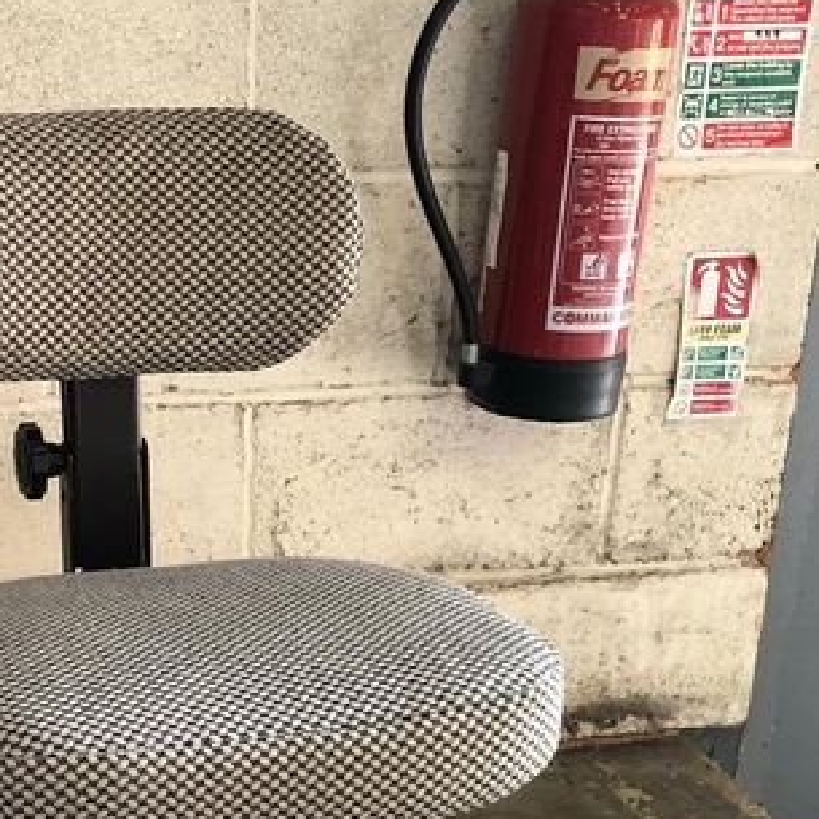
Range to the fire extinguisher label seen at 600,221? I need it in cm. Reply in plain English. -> The fire extinguisher label seen at 600,221 is at a depth of 213.6 cm.
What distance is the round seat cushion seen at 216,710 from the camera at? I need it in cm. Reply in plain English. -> Relative to the camera, the round seat cushion seen at 216,710 sits at a depth of 140.2 cm.
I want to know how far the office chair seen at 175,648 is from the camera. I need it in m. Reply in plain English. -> The office chair seen at 175,648 appears at a camera distance of 1.491 m.
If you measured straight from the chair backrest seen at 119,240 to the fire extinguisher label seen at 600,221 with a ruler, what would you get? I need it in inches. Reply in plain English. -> Between the chair backrest seen at 119,240 and the fire extinguisher label seen at 600,221, the distance is 25.1 in.
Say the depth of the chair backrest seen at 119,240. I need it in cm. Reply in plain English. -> The chair backrest seen at 119,240 appears at a camera distance of 166.4 cm.
